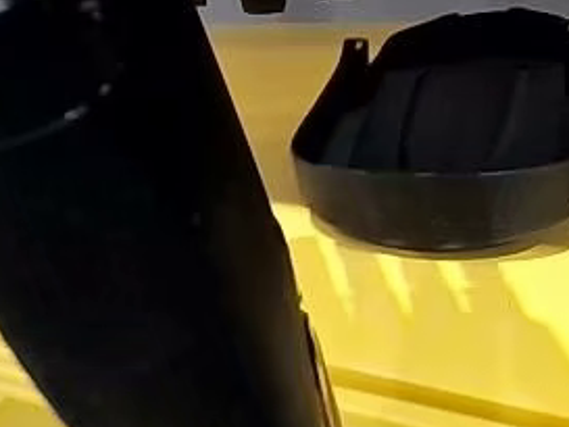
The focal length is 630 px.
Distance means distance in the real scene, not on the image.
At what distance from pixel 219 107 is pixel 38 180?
21mm

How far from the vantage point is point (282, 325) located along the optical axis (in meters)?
0.077

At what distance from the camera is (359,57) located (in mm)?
269

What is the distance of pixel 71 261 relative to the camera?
0.062 m

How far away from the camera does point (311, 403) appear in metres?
0.084

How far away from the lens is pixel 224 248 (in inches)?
2.72

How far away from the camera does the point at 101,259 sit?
63 mm

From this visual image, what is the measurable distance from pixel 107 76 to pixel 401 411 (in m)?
0.151

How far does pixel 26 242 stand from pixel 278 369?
0.034 m

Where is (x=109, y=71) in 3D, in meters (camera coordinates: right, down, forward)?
(-0.016, -0.013, 0.057)

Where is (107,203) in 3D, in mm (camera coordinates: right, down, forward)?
(-17, -1, 60)

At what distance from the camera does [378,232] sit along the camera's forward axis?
23.5cm

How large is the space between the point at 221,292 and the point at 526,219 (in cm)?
17.4

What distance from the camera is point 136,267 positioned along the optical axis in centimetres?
6.5

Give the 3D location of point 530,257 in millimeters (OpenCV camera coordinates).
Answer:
(86, 15, 223)

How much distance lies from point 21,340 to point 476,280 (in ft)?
0.576

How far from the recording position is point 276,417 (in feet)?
0.262
